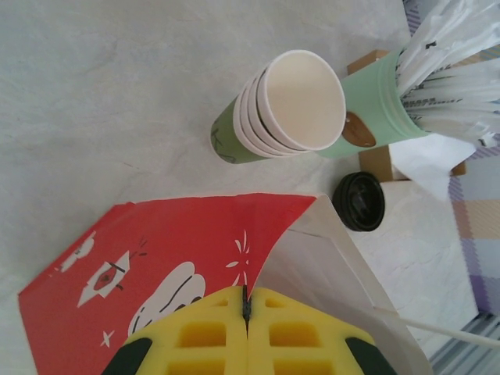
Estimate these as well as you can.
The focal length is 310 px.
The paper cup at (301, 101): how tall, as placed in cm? 15.6 cm
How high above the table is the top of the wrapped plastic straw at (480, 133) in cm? 21.8 cm
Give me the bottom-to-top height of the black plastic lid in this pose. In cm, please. 3.5 cm
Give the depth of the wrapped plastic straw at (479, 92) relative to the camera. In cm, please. 32.6 cm
